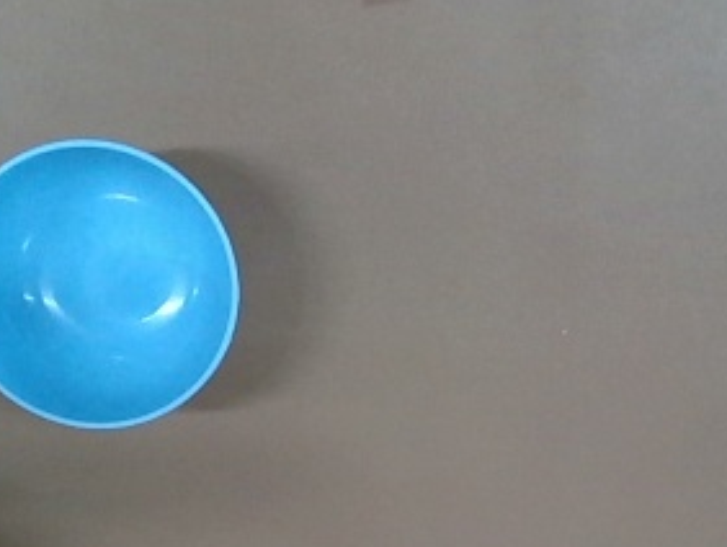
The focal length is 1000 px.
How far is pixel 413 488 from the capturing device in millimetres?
530

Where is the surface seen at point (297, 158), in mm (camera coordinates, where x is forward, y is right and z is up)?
(506, -33, 57)

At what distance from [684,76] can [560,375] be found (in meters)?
0.162

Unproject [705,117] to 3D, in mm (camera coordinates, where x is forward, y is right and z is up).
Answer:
(499, 170, 77)

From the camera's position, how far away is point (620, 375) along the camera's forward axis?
0.519 m

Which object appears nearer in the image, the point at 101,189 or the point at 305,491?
the point at 101,189

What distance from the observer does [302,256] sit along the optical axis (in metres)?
0.513

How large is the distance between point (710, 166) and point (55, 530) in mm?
394

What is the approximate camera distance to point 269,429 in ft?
1.730

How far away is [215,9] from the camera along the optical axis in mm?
495

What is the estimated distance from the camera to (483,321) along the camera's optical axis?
51.6 centimetres

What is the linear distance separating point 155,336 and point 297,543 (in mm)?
138

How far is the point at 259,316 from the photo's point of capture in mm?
518

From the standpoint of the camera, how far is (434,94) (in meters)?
0.499

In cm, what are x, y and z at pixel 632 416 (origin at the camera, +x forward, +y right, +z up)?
(52.3, 14.3, -7.6)

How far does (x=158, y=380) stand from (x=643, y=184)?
26.0 centimetres

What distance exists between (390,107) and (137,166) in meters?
0.126

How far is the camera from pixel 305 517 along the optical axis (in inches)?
21.02

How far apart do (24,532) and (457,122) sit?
0.318 metres

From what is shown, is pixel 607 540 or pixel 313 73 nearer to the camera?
pixel 313 73

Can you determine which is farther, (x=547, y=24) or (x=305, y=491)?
(x=305, y=491)
